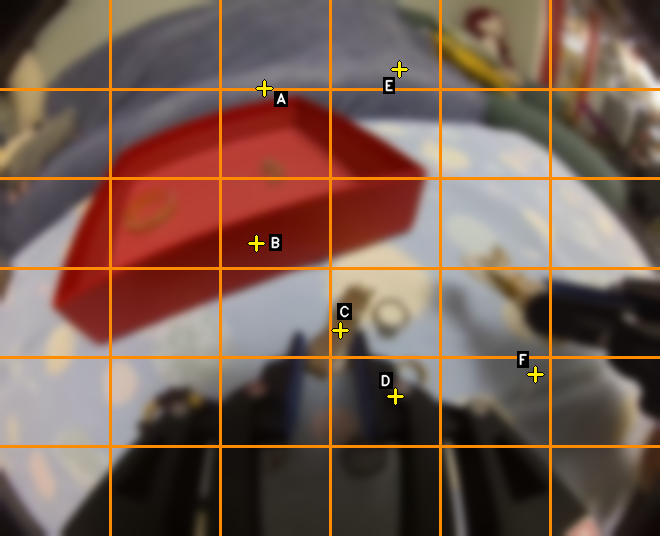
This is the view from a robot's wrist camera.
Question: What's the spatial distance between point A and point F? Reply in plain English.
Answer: 82.1cm

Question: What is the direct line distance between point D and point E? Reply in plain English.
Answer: That's roughly 113.1cm.

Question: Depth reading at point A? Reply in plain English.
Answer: I'd estimate 56.9cm.

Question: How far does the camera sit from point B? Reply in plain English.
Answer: Point B sits about 12.6cm away.

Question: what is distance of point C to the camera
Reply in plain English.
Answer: Its depth is about 12.9cm.

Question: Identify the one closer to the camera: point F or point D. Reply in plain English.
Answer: It looks like point D is nearer.

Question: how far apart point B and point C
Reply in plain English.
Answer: About 6.2cm, straight-line.

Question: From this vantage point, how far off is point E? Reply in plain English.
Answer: That's 74.7cm.

